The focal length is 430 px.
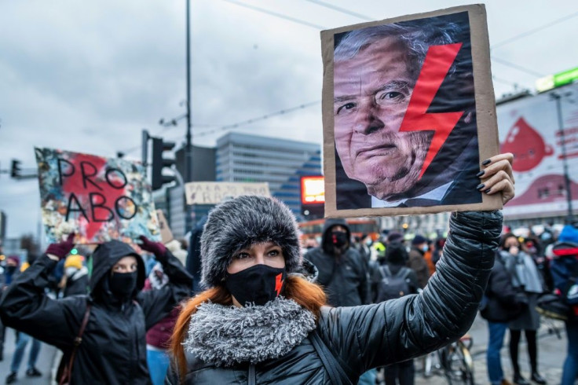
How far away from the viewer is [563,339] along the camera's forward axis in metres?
8.14

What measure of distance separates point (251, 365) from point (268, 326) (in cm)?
16

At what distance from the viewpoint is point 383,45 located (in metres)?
1.62

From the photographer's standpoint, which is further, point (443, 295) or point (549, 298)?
point (549, 298)

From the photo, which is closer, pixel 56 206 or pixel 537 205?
pixel 56 206

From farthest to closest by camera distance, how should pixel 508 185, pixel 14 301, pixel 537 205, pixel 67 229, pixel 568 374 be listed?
pixel 537 205
pixel 568 374
pixel 67 229
pixel 14 301
pixel 508 185

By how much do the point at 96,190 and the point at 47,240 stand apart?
0.69 metres

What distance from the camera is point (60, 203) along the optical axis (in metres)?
3.67

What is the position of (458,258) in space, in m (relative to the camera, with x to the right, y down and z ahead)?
(0.56, 0.22, 1.41)

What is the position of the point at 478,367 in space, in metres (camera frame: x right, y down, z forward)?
(2.94, 2.71, 6.62)

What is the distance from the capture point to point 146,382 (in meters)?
3.12

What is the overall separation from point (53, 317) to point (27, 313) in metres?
0.16

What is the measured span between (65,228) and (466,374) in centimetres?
511

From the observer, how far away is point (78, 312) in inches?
118

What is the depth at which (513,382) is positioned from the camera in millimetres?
5730

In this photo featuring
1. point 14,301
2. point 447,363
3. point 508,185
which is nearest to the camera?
point 508,185

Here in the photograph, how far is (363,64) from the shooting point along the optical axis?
1644 mm

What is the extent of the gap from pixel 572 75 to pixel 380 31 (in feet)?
142

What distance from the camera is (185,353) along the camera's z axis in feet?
5.86

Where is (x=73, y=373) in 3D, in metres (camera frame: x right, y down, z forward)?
(-1.47, 1.24, 2.92)

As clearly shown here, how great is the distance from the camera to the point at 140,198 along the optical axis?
4.12m

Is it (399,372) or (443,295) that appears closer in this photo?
(443,295)

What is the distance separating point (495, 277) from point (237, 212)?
15.5ft
